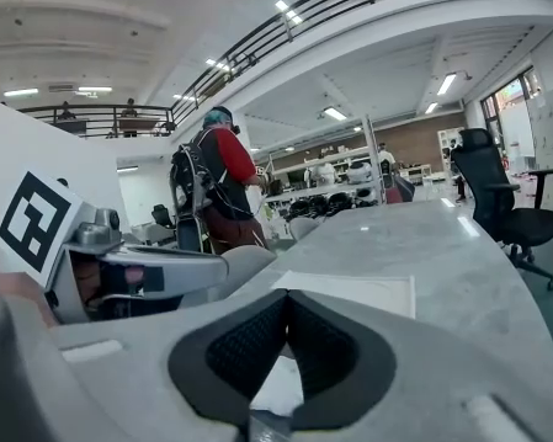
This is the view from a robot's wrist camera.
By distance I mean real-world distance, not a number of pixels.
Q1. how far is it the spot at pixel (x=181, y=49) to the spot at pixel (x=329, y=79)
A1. 11.4 feet.

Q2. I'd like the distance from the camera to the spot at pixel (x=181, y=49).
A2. 9.8 feet.

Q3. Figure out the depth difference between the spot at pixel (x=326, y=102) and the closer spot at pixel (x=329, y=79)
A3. 2.9 feet.

